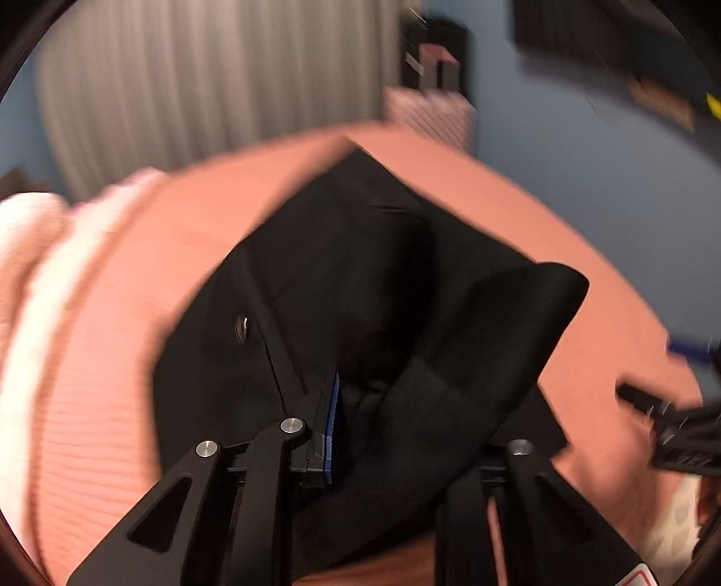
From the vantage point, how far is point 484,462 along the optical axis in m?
0.06

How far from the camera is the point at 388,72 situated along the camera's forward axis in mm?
1190

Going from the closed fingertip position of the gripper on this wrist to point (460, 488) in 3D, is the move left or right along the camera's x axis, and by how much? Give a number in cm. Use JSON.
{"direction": "right", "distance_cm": 2.4}

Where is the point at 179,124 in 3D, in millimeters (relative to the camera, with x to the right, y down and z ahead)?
(-1010, -990, 1071)

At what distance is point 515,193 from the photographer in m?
0.56

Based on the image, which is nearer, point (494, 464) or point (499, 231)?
point (494, 464)

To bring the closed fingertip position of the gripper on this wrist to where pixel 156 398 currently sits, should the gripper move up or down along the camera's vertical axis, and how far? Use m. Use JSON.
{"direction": "down", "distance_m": 0.075}

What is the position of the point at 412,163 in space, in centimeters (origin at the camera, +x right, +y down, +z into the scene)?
(13.7, -37.1, 67.4)

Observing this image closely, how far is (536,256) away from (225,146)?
1.57 meters

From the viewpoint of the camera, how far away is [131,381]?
0.26 m

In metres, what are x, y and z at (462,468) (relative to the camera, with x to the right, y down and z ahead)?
(0.027, 0.044, 0.062)

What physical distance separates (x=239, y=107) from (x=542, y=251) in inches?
59.81

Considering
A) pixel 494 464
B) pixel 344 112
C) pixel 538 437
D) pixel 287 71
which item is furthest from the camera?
pixel 344 112

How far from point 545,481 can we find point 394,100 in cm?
154.2

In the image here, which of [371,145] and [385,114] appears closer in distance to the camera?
[371,145]

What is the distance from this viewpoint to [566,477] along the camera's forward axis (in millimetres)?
168

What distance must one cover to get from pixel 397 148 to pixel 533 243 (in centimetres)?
56.5

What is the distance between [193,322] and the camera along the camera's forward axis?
0.985 ft

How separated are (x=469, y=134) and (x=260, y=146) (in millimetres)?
1162

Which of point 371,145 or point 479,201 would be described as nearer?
point 479,201

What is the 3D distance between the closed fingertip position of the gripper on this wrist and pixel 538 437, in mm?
190

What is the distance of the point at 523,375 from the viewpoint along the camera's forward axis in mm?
67

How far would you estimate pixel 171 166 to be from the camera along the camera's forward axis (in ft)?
4.00

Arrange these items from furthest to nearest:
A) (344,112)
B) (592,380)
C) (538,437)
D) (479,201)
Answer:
(344,112)
(479,201)
(592,380)
(538,437)

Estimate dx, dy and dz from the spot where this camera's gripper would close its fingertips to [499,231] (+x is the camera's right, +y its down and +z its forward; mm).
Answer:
(240, -159, 306)

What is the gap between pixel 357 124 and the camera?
1400mm

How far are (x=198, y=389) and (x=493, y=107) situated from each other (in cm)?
158.2
